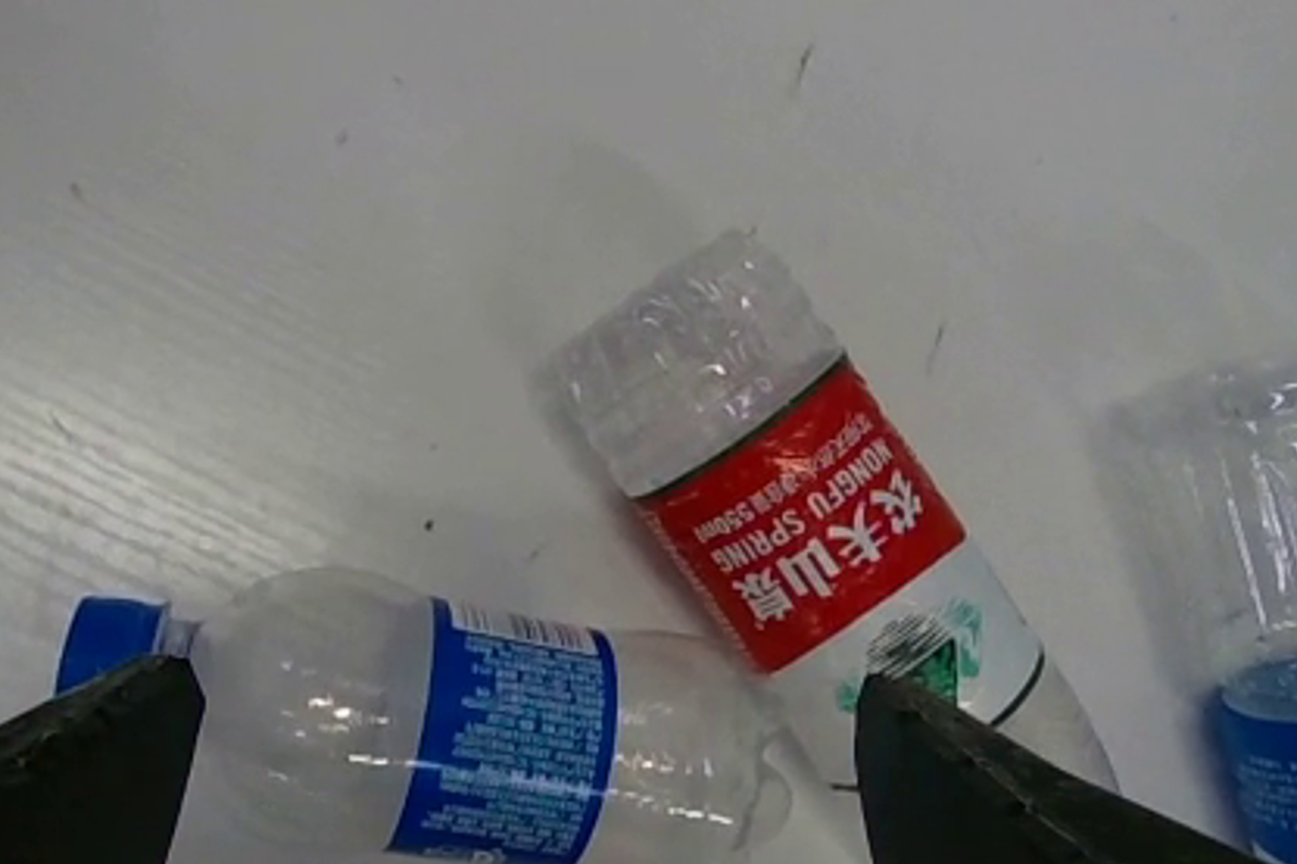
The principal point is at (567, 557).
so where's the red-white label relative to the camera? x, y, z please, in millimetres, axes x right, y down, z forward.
(55, -9, 267)
